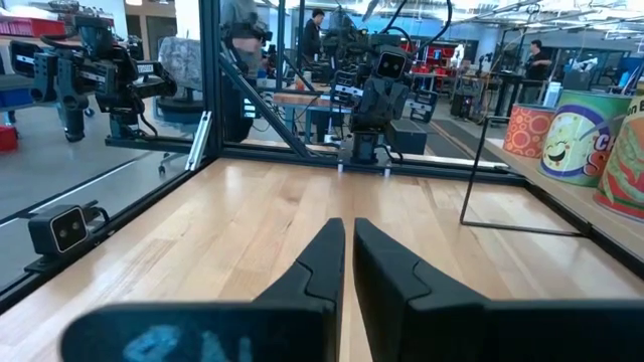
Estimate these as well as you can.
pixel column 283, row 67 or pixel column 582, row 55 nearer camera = Pixel column 283, row 67
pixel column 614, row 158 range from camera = 0.266 meters
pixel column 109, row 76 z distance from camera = 0.692 meters
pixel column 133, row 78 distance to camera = 0.757 meters
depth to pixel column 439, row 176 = 0.755 meters
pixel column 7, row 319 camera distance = 0.301 meters
